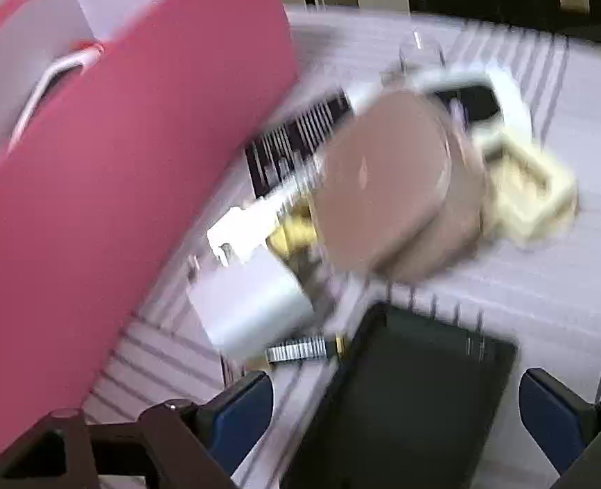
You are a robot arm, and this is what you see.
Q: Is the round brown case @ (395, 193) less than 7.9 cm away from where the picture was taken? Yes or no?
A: no
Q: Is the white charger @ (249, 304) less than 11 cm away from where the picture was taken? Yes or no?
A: no
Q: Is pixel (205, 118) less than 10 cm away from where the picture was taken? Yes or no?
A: no
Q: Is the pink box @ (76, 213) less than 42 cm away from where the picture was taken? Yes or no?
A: yes
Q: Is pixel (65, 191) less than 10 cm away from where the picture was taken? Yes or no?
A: no
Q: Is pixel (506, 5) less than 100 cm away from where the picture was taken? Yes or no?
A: yes
